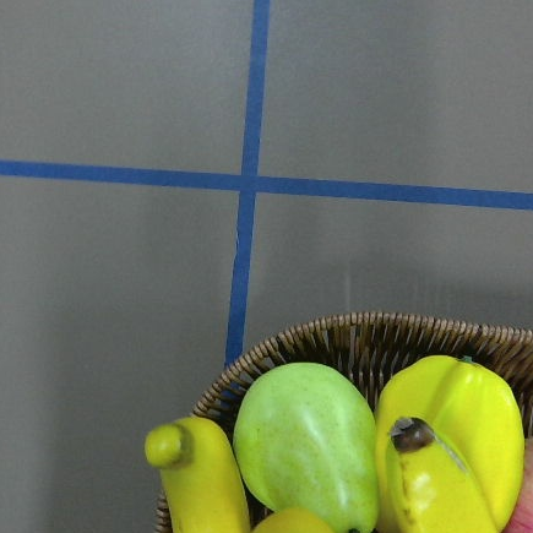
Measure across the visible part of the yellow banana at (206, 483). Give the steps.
Actual span ≈ 3.6 cm
Edge pixels: (167, 497), (239, 473)
Span in pixels = √((239 − 167)² + (497 − 473)²) = 76 px
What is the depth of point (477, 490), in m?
0.22
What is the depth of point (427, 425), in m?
0.23
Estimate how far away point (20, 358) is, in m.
0.35
